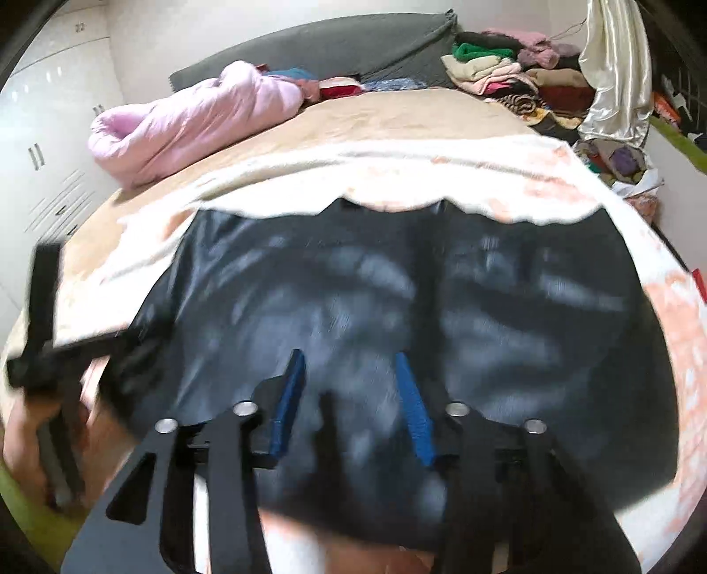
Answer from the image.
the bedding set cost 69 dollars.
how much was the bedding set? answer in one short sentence it cost 69 dollars.
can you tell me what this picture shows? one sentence a gripper with blue-tipped fingers is over a shiny black piece of fabric spread out on a bed, with a pink duvet and piles of folded clothes further back.
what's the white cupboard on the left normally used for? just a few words storing clothes and other belongings
Depth estimate for the pink duvet located at (190, 118), please. Close to 65.6 cm.
If I'm looking through this camera, how far away is the garment located at (353, 287)? Maybe 18.7 cm.
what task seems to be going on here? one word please folding
